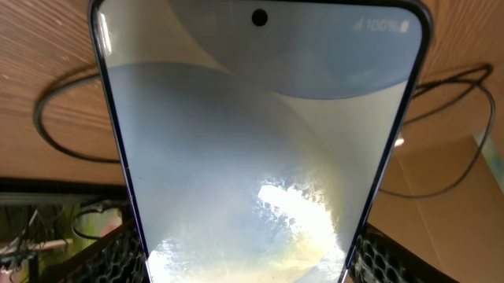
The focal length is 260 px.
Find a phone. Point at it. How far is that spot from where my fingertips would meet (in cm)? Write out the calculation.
Where the fingertips would meet: pixel (250, 232), depth ≈ 9.5 cm
Phone: pixel (260, 87), depth ≈ 6.4 cm
Ahead = object depth - fingertip depth = 6.4 - 9.5 = -3.1 cm
Right of the fingertips ≈ 0.3 cm
Down from the fingertips ≈ -4.7 cm
Total distance = √(ahead² + right² + down²) = √((-3.1)² + 0.3² + (-4.7)²) = 5.6 cm
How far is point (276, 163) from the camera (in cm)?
7.4
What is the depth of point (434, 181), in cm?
78.5
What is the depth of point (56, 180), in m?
0.355
